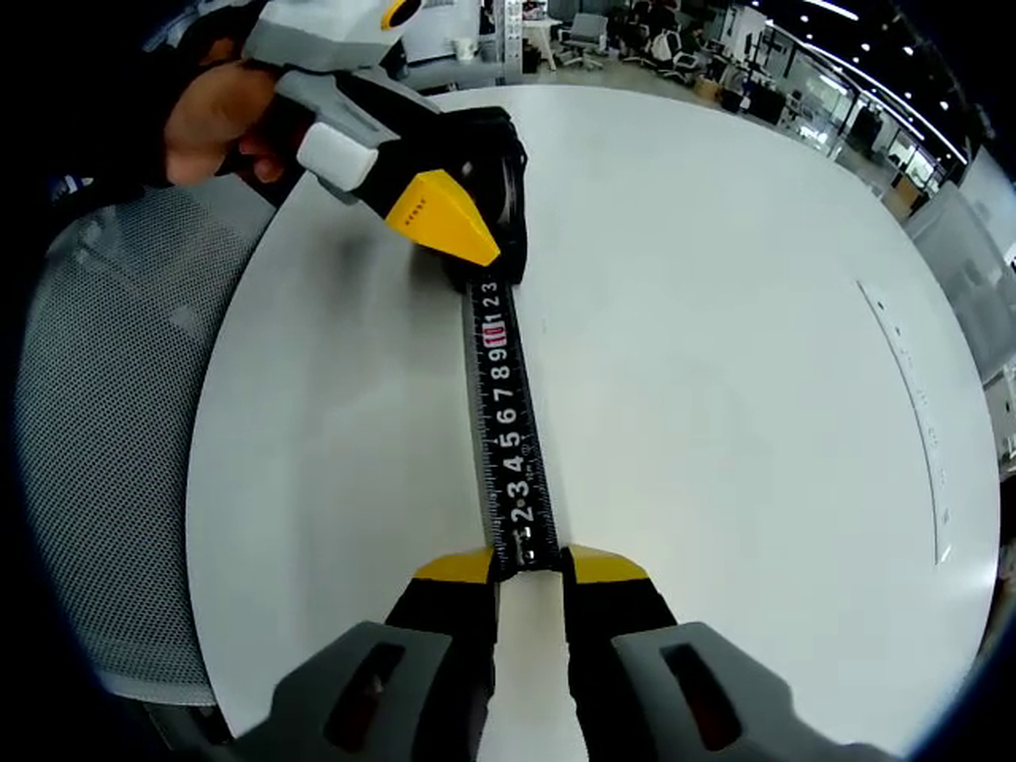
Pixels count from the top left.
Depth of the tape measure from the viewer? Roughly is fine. Maybe 13 centimetres.
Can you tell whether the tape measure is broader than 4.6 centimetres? no
